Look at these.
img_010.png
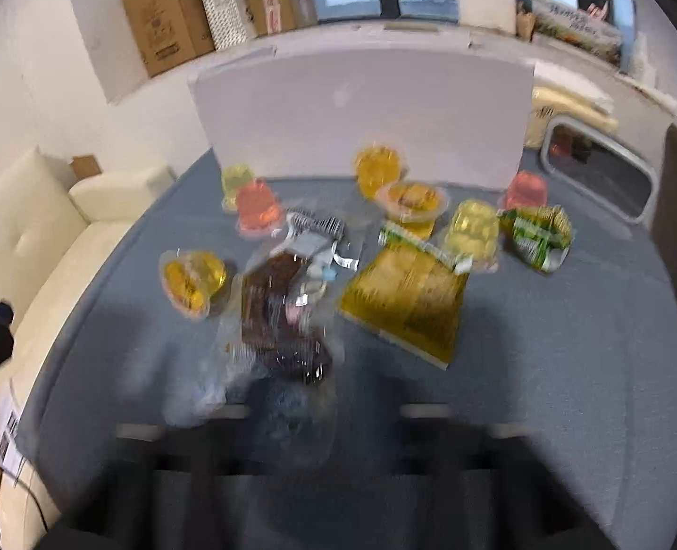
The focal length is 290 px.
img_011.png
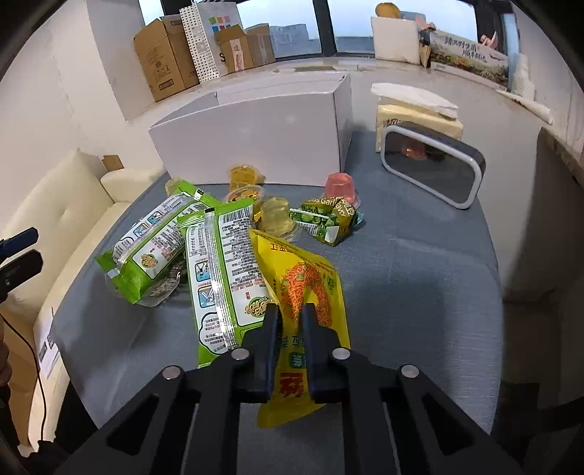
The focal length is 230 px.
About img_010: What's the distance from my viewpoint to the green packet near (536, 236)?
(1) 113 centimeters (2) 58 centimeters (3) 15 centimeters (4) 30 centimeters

3

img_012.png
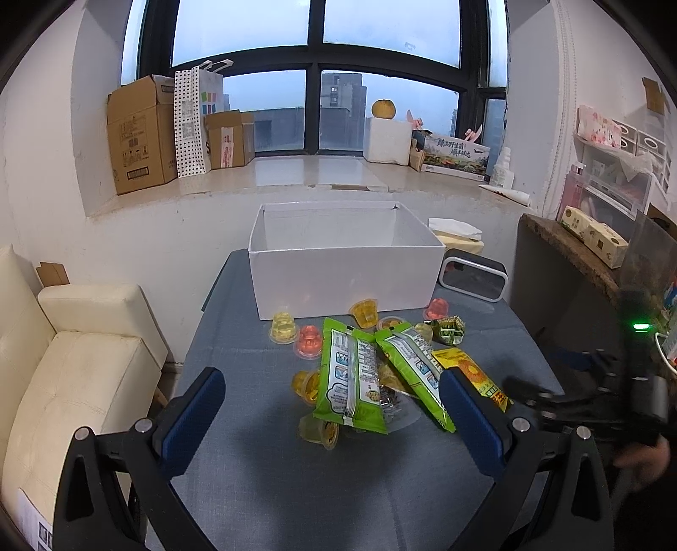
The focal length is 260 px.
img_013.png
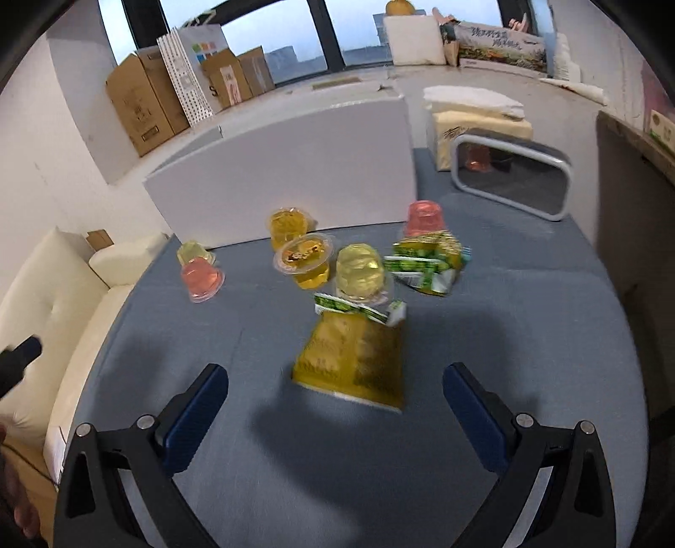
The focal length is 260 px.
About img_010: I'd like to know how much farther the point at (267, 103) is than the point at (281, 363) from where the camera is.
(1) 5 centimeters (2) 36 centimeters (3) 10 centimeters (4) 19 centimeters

1

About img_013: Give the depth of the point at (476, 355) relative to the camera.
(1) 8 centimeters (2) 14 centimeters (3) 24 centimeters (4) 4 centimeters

2

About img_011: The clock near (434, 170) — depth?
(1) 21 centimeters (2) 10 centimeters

1

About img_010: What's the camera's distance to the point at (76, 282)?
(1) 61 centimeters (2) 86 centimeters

1

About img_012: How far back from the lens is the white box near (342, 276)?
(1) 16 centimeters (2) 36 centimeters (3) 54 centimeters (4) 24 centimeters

2

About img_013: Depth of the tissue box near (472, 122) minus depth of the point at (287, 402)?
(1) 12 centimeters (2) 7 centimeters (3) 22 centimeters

2

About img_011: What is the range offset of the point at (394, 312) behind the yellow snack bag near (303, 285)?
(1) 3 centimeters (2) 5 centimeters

1

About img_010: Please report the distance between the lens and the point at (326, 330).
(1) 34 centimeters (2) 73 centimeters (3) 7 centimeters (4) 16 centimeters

4

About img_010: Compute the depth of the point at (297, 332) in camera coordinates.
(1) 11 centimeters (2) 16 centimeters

2

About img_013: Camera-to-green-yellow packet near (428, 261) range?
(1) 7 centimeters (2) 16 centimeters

2

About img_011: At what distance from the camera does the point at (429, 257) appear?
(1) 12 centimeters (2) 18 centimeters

2

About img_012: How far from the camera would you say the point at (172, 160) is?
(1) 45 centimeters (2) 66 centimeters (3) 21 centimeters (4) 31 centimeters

2

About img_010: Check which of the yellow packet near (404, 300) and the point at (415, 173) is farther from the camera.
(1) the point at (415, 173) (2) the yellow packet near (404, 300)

1

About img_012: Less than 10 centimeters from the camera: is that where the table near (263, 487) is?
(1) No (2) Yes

1

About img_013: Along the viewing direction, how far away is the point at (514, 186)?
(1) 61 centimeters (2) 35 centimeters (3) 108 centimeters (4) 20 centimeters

4

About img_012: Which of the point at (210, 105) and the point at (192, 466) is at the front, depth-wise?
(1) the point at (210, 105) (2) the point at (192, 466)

2

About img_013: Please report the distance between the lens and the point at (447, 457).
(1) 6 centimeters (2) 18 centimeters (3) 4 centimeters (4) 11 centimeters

4

